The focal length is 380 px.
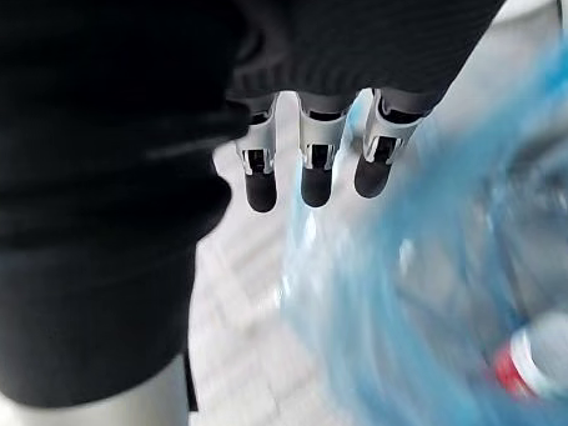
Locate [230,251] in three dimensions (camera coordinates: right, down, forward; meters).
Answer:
(-0.105, 0.075, 0.731)

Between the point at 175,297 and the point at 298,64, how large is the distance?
49 mm

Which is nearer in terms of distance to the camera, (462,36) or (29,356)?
(29,356)

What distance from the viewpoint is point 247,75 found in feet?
0.241

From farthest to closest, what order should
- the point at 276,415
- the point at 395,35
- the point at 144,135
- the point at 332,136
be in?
the point at 276,415
the point at 332,136
the point at 395,35
the point at 144,135

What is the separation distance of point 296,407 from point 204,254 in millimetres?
401

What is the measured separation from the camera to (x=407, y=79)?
84 millimetres

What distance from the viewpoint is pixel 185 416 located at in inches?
2.57

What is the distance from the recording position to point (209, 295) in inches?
26.77

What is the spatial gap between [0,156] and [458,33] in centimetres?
7.8

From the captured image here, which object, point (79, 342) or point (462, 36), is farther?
point (462, 36)

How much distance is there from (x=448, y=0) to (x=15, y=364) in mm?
85

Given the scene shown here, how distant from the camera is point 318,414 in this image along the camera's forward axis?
434mm

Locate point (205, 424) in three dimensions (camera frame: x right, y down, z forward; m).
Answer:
(-0.107, 0.286, 0.505)

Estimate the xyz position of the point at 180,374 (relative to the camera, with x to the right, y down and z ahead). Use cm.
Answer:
(-1.8, 2.8, 6.6)

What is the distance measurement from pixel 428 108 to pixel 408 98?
0.011 m

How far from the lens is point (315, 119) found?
5.23 inches

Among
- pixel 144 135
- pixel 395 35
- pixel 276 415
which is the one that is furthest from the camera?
pixel 276 415

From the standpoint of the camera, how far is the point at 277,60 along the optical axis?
72 mm

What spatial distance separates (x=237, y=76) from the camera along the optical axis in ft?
0.235

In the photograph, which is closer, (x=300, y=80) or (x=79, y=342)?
(x=79, y=342)

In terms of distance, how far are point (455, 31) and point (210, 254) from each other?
72.7cm

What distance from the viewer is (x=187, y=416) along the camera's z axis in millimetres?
68
